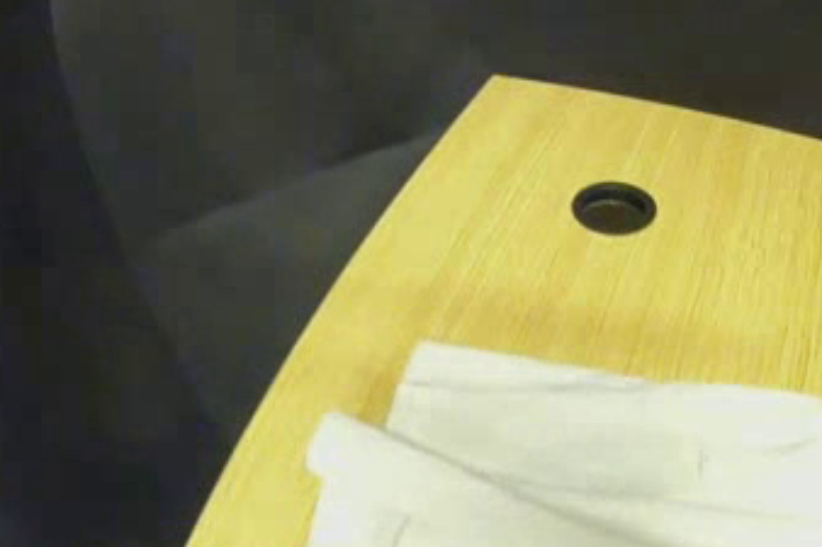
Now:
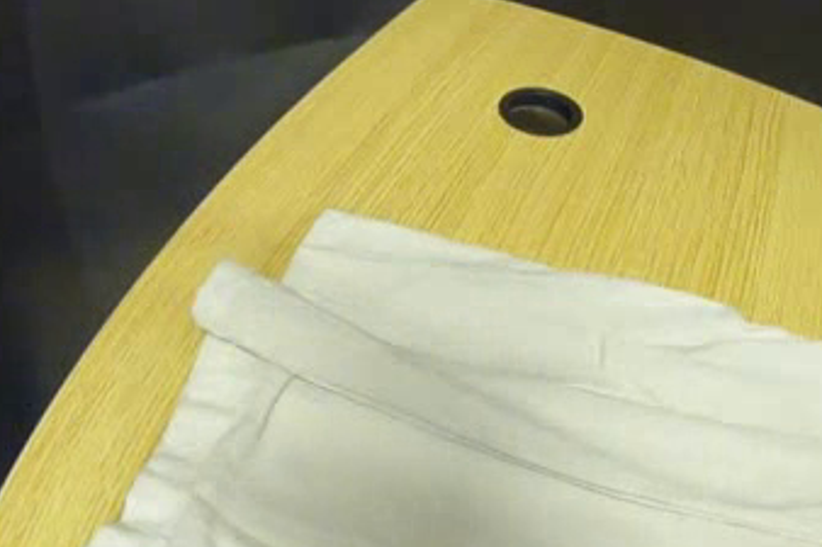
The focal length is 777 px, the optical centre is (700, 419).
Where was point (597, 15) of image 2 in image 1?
[656, 92]
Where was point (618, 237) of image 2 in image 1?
[707, 333]
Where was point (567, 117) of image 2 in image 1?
[642, 210]
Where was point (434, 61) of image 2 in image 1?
[503, 163]
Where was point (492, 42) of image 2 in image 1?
[557, 134]
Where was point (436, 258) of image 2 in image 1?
[531, 379]
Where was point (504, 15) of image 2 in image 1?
[565, 103]
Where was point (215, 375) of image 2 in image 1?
[336, 521]
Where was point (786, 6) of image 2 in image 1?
out of view
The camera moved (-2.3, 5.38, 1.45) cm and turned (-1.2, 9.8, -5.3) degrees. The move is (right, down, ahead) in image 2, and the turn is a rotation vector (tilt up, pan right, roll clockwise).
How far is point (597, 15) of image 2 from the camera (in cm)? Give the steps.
Same point in image 1: (656, 92)
Lens distortion: too large to triangulate
Depth ≈ 57.5 cm
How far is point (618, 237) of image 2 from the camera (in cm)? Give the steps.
Same point in image 1: (707, 333)
Lens distortion: too large to triangulate
Depth ≈ 47.5 cm
